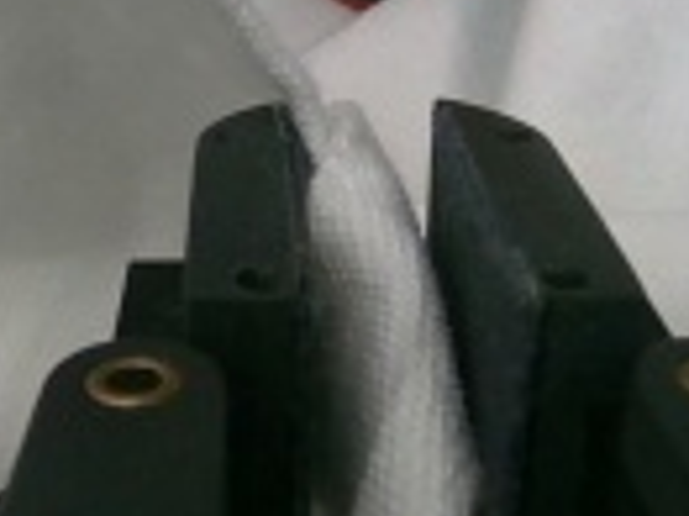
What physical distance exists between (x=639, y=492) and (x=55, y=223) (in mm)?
77

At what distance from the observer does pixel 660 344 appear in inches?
2.94

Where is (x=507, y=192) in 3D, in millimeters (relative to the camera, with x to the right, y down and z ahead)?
(12, -5, 89)

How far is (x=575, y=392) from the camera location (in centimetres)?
7.7

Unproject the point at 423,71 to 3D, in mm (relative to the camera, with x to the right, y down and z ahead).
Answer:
(14, -33, 201)

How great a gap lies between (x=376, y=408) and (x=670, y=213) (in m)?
0.10

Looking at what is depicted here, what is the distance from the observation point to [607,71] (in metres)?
0.17

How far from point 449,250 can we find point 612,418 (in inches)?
0.90

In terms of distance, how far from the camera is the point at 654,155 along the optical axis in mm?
173

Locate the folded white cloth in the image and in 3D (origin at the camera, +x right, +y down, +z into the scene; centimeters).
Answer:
(370, 297), at (0.2, 0.3, 8.8)

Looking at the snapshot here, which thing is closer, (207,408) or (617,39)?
(207,408)

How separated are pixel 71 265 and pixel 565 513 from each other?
70 mm

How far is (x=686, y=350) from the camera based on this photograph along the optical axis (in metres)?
0.07

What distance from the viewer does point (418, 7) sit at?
208 millimetres

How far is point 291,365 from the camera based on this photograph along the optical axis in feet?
0.25

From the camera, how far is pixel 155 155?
0.12 m

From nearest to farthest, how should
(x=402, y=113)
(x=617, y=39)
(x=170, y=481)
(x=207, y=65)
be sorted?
(x=170, y=481), (x=207, y=65), (x=617, y=39), (x=402, y=113)

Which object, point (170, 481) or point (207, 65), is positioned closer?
point (170, 481)
